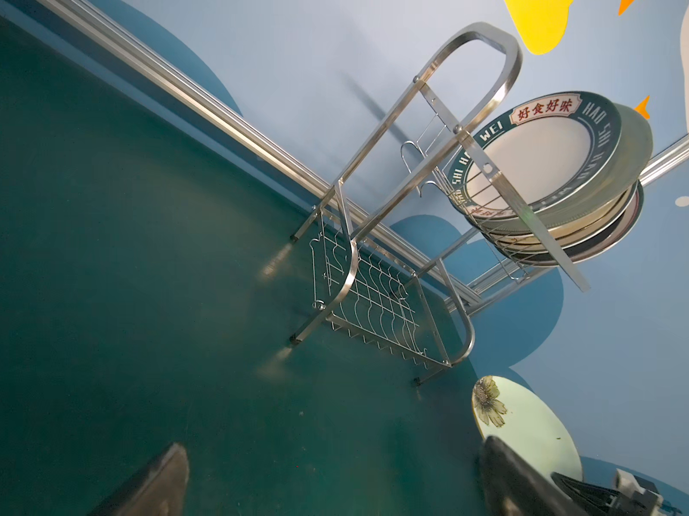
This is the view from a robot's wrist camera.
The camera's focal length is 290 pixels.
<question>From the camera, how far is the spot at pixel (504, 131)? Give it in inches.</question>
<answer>Around 17.8 in.</answer>
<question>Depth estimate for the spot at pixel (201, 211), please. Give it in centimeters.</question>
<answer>Around 43.5 cm.</answer>
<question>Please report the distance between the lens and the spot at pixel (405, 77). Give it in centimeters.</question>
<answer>Around 54.4 cm.</answer>
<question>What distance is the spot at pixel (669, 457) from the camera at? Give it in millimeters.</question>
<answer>Around 559 mm.</answer>
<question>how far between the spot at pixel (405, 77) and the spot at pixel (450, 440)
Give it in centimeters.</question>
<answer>Around 63.8 cm.</answer>
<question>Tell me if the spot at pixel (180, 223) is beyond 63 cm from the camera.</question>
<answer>No.</answer>
